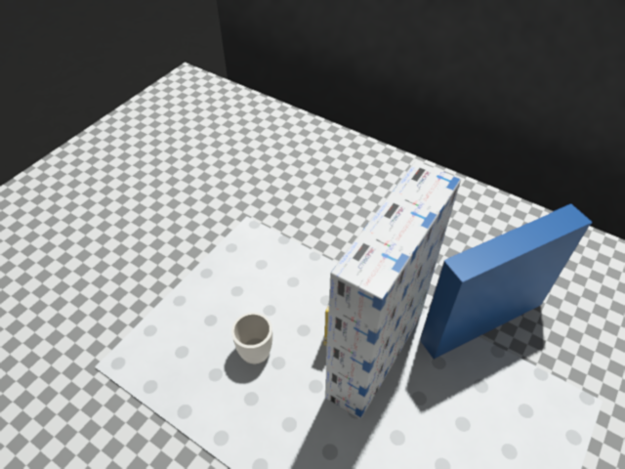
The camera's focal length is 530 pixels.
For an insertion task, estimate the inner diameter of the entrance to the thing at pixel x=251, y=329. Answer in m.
0.043 metres
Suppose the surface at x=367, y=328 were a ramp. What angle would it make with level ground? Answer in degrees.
90°
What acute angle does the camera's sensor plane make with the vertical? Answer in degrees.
50°
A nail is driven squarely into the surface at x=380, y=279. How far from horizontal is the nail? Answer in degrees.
90°
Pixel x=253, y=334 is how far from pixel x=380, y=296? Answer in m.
0.296 metres
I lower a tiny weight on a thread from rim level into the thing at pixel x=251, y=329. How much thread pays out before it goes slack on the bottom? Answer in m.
0.050 metres
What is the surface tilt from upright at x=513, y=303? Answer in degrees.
0°
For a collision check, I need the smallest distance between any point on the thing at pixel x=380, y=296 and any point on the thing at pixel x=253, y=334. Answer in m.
0.083 metres
